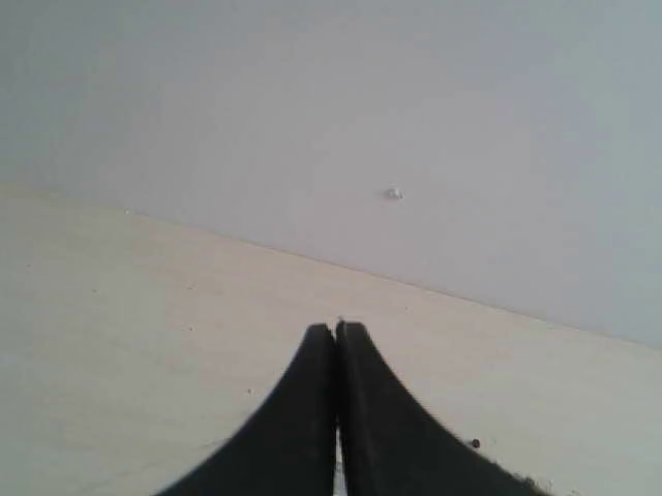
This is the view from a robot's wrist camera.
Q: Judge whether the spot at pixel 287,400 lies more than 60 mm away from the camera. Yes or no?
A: yes
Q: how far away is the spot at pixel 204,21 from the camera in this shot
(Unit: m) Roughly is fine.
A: 0.59 m
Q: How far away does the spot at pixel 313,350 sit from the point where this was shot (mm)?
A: 100 mm
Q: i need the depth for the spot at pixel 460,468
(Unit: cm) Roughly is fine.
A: 6 cm
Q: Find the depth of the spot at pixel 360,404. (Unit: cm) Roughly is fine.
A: 8 cm
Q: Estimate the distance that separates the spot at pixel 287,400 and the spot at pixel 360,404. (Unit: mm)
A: 12 mm
